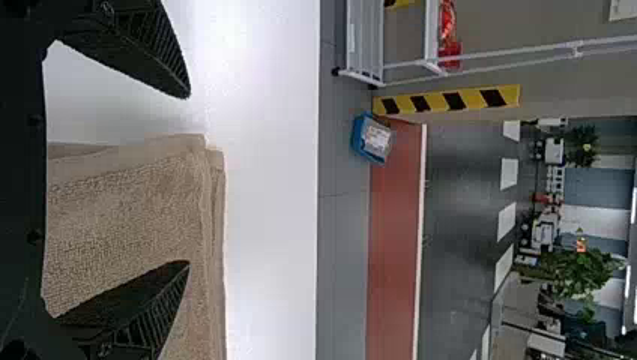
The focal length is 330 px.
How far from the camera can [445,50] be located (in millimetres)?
1556

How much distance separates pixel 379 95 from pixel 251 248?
1.833 m

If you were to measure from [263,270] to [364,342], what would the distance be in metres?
2.136

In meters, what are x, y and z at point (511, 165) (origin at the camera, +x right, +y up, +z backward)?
(3.840, 0.256, -6.436)

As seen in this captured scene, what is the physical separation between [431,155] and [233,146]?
290.8 cm

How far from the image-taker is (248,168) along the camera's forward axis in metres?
0.295

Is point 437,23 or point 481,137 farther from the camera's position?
point 481,137

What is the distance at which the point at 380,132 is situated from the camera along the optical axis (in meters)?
1.880

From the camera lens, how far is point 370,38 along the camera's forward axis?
1837 mm

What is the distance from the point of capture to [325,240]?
1.743 m

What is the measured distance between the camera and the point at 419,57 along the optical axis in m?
1.836

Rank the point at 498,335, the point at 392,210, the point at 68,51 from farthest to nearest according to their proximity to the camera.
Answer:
the point at 498,335, the point at 392,210, the point at 68,51

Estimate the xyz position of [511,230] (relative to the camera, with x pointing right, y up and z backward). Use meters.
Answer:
(4.083, -1.097, -6.840)

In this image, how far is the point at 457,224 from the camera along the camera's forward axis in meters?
3.727

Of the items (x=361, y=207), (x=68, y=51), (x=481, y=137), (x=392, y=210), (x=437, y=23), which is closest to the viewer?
(x=68, y=51)

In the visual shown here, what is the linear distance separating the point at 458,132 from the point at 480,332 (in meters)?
3.326

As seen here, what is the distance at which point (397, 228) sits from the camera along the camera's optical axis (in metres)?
2.467

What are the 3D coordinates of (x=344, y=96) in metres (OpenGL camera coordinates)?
(0.145, 0.455, -1.807)

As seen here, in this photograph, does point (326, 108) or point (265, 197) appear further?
point (326, 108)

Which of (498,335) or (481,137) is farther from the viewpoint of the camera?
(498,335)

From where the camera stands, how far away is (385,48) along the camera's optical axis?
6.469 feet

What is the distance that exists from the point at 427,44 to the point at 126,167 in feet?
5.010

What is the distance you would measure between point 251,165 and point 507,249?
746.5cm
